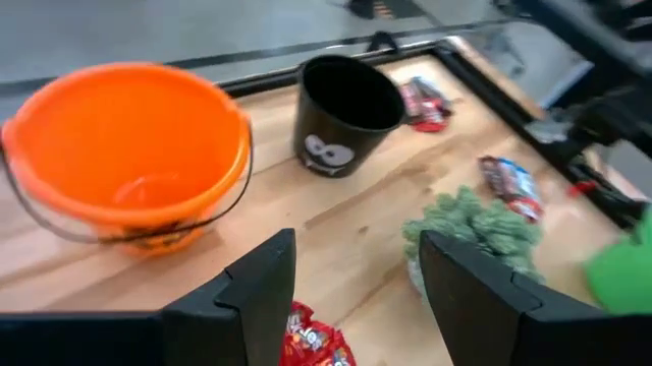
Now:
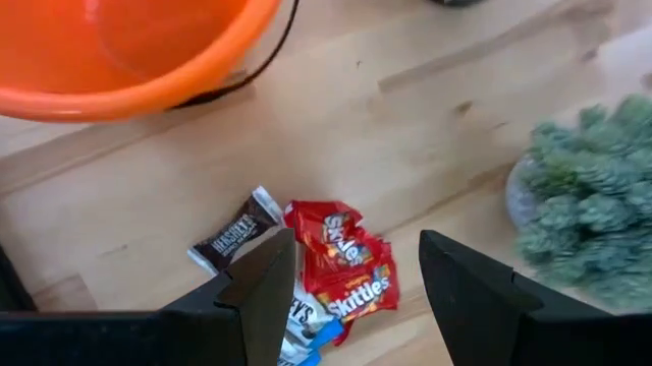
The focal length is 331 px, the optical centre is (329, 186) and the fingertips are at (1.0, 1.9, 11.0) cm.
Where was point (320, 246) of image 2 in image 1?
[287, 336]
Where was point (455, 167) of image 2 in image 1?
[370, 268]
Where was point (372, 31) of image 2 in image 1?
[291, 196]
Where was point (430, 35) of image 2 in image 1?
[328, 193]
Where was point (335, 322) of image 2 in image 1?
out of view
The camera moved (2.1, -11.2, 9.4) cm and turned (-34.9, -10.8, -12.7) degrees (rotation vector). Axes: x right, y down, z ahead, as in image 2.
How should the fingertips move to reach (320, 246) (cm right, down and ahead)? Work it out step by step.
Same point in image 1: (287, 336)
Lens distortion: small
Corrected for the turn = (287, 336) rotated by (34.9, 10.8, 12.7) degrees = (344, 120)
Disparity in y = 120 − 246 = -126 px
Pixels from centre = 120 − 186 = -66 px
Depth = (focal length × move down − pixels from centre × move ahead) ÷ disparity = (331 × (-11.2) − (-66) × 9.4) ÷ (-126) = (-3707.2 − (-620.4)) ÷ (-126) = -3086.8 ÷ (-126) = 24.5 cm
Right of the camera = (x − centre x) × depth ÷ focal length = (320 − 329) × 24.5 ÷ 331 = -0.7 cm
Down from the camera = (y − centre y) × depth ÷ focal length = (246 − 186) × 24.5 ÷ 331 = 4.4 cm
From the fingertips = (right, down, depth) − fingertips = (-0.7, 4.4, 24.5) − (1.0, 1.9, 11.0) = (-1.7, 2.5, 13.5) cm
Would closing now pinch that exact spot? no
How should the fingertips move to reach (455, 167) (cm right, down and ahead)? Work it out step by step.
Same point in image 1: (370, 268)
Lens distortion: small
Corrected for the turn = (370, 268) rotated by (34.9, 10.8, 12.7) degrees = (443, 75)
Disparity in y = 75 − 167 = -92 px
Pixels from centre = 75 − 186 = -111 px
Depth = (focal length × move down − pixels from centre × move ahead) ÷ disparity = (331 × (-11.2) − (-111) × 9.4) ÷ (-92) = (-3707.2 − (-1043.4)) ÷ (-92) = -2663.8 ÷ (-92) = 29.0 cm
Right of the camera ≈ 11.2 cm
Down from the camera ≈ -1.7 cm
From the fingertips = (right, down, depth) − fingertips = (11.2, -1.7, 29.0) − (1.0, 1.9, 11.0) = (10.2, -3.6, 18.0) cm
Would closing now pinch that exact spot? no
